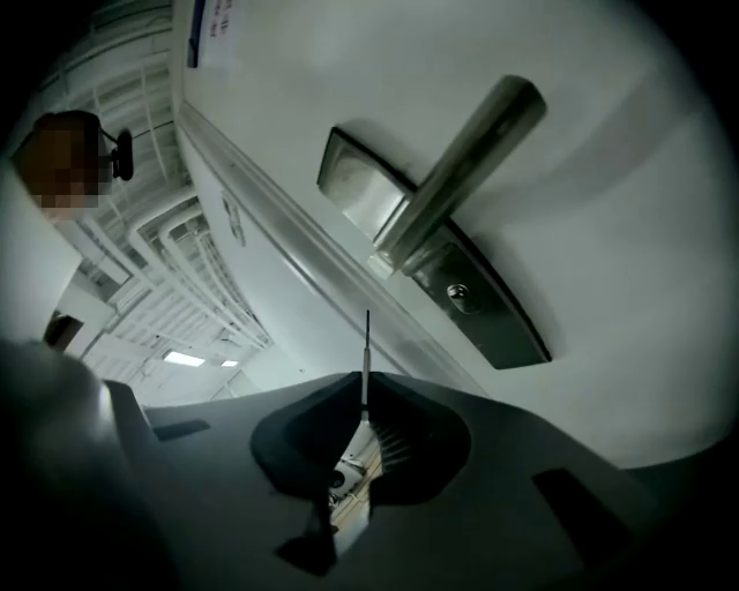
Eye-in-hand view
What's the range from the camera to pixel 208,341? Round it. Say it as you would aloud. Two hundred forty centimetres
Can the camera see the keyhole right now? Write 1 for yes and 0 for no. 1
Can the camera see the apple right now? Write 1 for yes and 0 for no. 0
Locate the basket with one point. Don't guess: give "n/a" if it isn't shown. n/a
